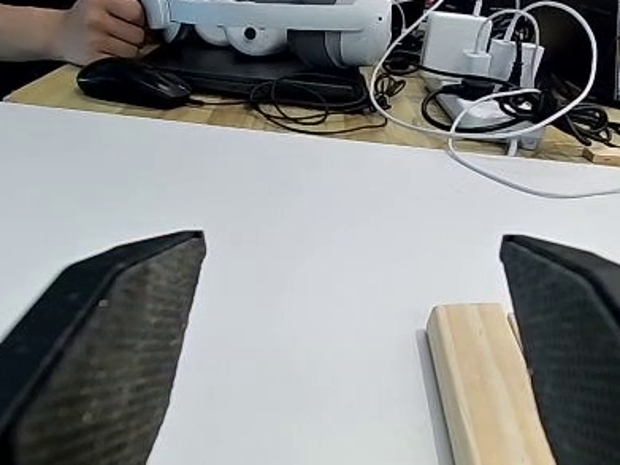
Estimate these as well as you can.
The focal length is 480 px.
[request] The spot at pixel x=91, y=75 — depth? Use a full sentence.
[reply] Looking through the camera, the spot at pixel x=91, y=75 is about 52.0 centimetres away.
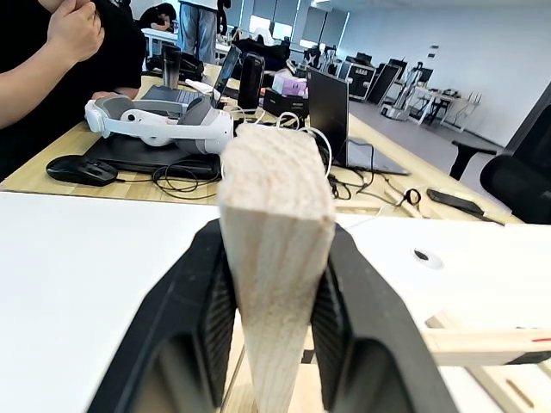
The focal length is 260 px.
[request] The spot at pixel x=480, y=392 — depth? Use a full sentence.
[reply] Looking through the camera, the spot at pixel x=480, y=392 is about 29.7 centimetres away.
